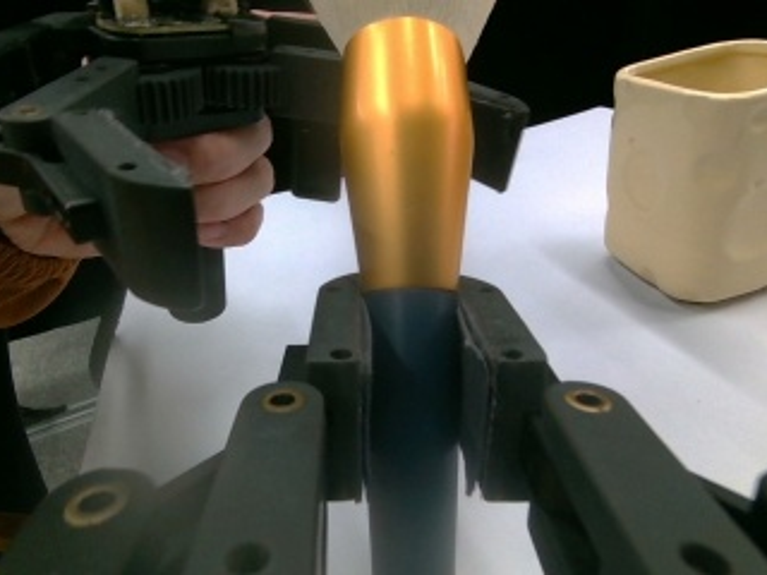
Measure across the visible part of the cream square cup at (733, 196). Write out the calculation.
Actual span ~ 13.1 cm
Opposite edges: (726, 298), (745, 43)
Apparent span = sqrt((745 - 726)**2 + (298 - 43)**2) = 256 px
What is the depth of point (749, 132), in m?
0.211
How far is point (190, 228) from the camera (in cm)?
7.6
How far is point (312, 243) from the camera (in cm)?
40.6
